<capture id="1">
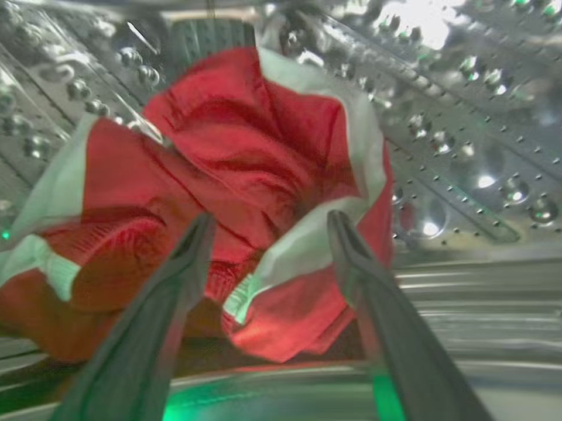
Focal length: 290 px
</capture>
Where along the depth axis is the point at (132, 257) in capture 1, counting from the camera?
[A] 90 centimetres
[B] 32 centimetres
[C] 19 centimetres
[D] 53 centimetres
C
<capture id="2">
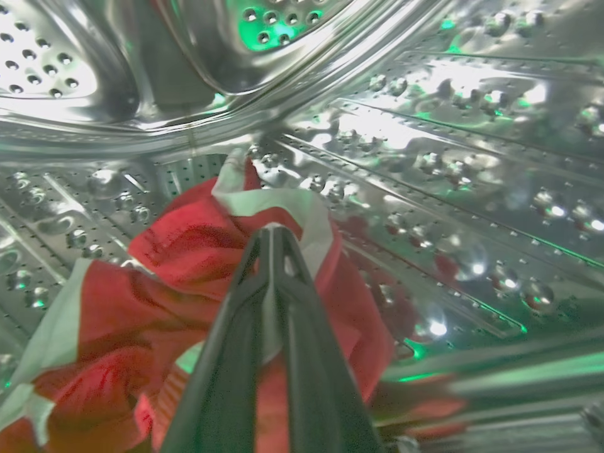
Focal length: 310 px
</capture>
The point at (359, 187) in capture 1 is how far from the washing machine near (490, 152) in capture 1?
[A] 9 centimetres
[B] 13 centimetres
A
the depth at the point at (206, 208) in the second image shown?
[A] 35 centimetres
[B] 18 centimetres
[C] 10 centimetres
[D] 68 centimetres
B
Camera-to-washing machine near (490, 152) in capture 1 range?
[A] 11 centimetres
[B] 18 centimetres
B
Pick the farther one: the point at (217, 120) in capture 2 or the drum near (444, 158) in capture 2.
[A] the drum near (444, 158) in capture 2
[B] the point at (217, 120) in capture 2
B
